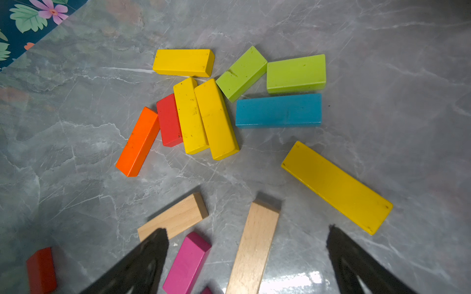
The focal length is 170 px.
closest to fingertips? the short red block at pixel [45, 284] / the yellow plank at pixel [363, 206]
yellow plank

How should I move — left/right, up/down — so the gripper aims at the blue block at pixel [295, 110], in inches? Leave out the unit. Use signs: + is left and down.
-2.2, -1.6

To grab the plain wood block at pixel [262, 218], do I steer left or right?
right

What is the projected distance from the fingertips to the plain wood block at pixel [262, 218] along the approach direction, in inches? Leave out the unit.
2.1

